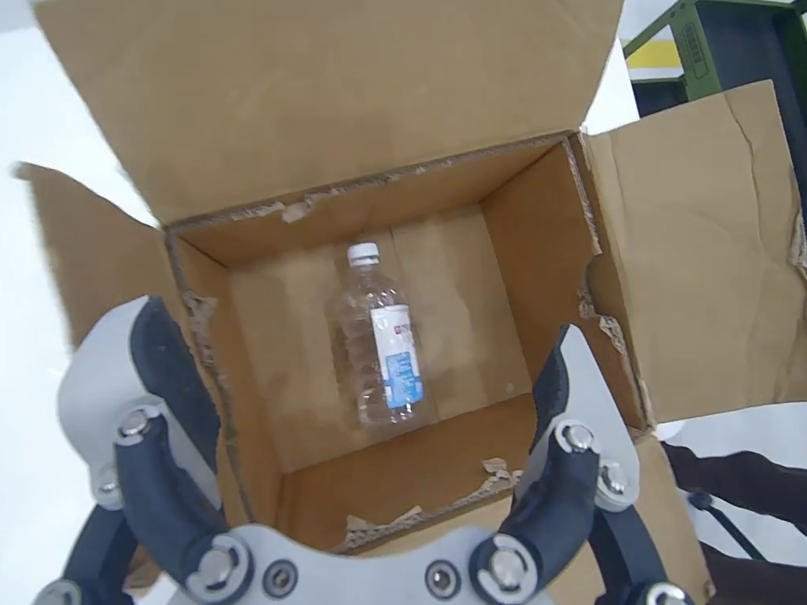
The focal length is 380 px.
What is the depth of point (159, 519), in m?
0.062
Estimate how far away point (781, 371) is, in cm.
25.6
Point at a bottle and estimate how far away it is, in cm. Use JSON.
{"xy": [385, 339], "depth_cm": 34.2}
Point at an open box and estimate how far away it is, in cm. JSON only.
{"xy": [338, 86], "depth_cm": 20.6}
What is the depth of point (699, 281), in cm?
26.5
